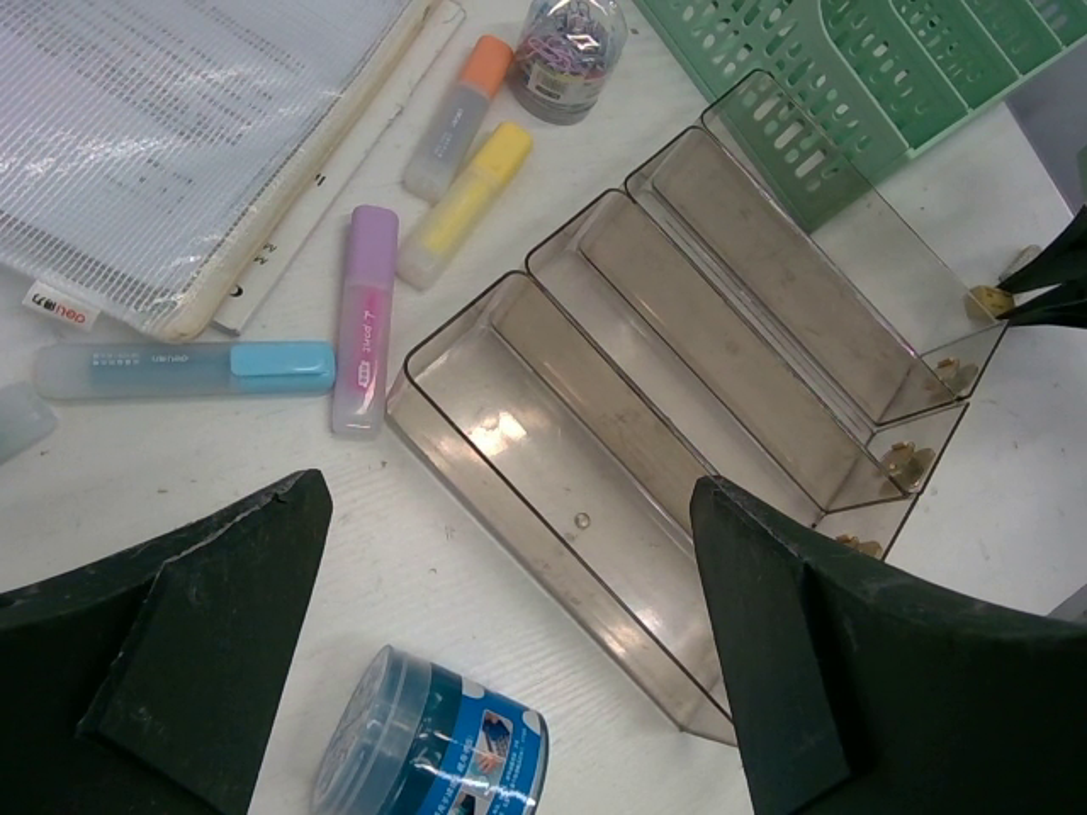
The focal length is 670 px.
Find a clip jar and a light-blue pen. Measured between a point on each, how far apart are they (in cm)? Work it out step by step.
Clip jar: at (571, 51), depth: about 38.2 cm
Light-blue pen: at (187, 367), depth: about 29.0 cm
Gap across the image: about 25.6 cm
Depth gap = 38.2 - 29.0 = 9.2 cm
Distance = sqrt(gap across the image^2 + depth gap^2) = sqrt(25.6^2 + 9.2^2) = 27.2 cm
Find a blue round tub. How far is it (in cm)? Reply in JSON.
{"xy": [435, 747], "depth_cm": 23.2}
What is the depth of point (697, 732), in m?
0.325
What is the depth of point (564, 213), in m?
0.401
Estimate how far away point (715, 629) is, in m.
0.131
